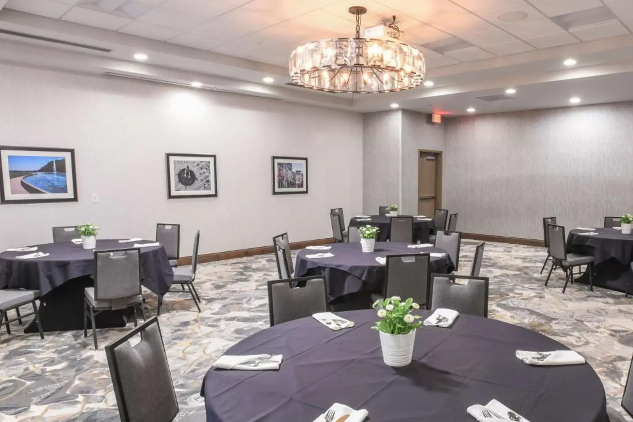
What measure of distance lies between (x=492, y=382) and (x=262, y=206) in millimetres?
8353

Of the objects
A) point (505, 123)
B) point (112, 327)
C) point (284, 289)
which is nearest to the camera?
point (284, 289)

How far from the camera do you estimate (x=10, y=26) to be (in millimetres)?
5911

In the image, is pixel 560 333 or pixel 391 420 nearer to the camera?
pixel 391 420

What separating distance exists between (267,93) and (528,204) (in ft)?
21.3

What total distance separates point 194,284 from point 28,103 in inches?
134

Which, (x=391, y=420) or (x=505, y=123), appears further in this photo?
(x=505, y=123)

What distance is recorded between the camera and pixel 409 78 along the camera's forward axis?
526 cm

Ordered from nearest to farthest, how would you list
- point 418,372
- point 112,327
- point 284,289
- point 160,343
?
point 418,372 < point 160,343 < point 284,289 < point 112,327

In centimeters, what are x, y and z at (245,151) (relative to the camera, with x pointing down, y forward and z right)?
(-117, 968, -136)

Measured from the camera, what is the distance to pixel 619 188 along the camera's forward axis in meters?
9.19

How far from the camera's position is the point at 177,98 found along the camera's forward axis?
28.8 ft

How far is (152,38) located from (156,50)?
150 millimetres

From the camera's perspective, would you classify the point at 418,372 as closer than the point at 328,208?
Yes

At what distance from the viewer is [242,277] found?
306 inches

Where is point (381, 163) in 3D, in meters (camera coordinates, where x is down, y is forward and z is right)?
(-1.14, 11.35, 1.60)

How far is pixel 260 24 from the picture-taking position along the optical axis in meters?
5.97

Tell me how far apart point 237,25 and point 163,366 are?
189 inches

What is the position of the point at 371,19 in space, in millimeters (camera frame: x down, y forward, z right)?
(-2233, 5620, 667)

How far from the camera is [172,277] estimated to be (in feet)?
19.0

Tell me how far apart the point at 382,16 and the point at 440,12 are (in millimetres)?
668

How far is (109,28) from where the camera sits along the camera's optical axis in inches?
250

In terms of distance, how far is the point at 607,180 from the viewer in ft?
30.8
